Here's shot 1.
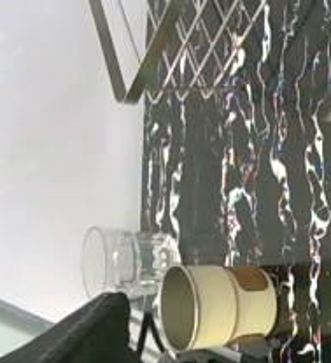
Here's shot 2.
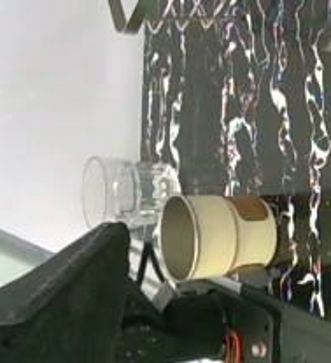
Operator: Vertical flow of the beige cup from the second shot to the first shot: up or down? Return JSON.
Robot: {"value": "down"}
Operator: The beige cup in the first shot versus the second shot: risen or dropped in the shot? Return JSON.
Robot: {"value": "dropped"}
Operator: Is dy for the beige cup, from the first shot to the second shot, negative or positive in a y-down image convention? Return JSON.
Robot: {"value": "negative"}
